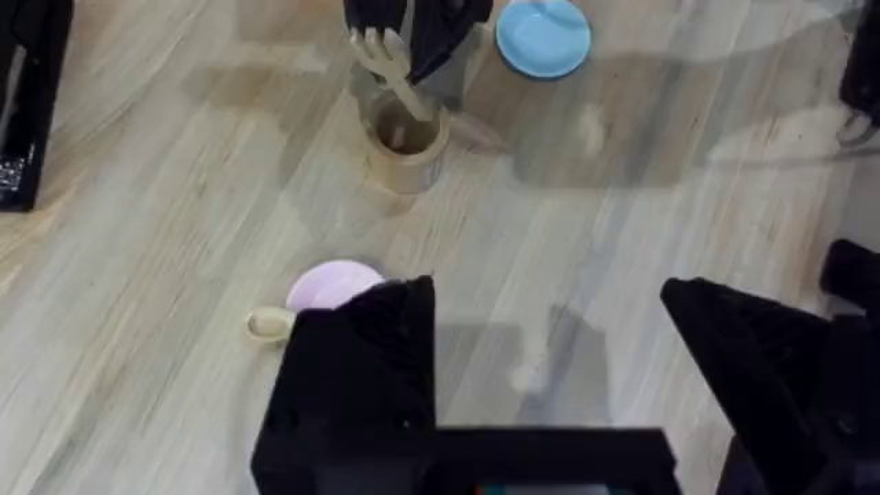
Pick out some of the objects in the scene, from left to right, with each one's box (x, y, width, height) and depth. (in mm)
pink plate: [286, 260, 98, 52], 362 mm
wooden cup: [363, 94, 87, 100], 383 mm
blue plate: [495, 0, 96, 78], 420 mm

